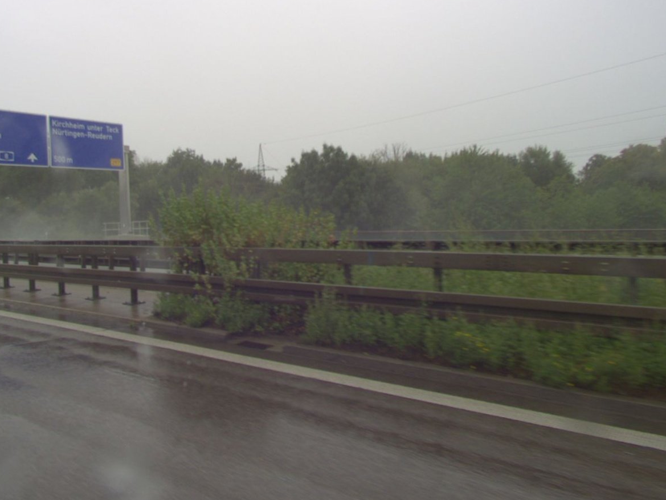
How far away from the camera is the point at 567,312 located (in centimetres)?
581

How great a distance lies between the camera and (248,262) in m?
8.82

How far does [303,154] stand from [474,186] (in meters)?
15.7

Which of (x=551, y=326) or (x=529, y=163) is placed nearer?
(x=551, y=326)

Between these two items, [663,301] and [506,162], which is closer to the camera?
[663,301]

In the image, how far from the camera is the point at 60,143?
131 feet

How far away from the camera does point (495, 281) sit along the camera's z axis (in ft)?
22.7

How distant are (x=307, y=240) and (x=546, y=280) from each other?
13.8 feet

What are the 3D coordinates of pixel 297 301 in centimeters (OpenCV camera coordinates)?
(-48, 66, 754)

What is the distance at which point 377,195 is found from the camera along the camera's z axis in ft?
179

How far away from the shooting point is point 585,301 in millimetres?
5702

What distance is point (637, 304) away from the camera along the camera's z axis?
5.90 m

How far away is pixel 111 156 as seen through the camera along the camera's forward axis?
43.8 metres

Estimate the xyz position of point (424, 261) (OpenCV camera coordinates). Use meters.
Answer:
(1.04, 0.13, 6.81)

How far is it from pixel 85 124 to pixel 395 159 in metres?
31.9

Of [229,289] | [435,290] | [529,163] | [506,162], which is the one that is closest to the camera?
[435,290]

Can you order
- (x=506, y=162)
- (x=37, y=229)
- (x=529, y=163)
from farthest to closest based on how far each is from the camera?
(x=529, y=163) → (x=37, y=229) → (x=506, y=162)

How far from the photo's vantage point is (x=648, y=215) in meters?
70.2

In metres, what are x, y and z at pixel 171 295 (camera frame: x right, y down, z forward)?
(-2.65, 0.73, 9.13)

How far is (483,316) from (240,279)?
342 cm

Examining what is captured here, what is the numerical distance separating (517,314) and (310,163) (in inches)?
1878

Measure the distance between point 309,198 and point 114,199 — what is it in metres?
31.2

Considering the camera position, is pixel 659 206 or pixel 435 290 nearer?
pixel 435 290
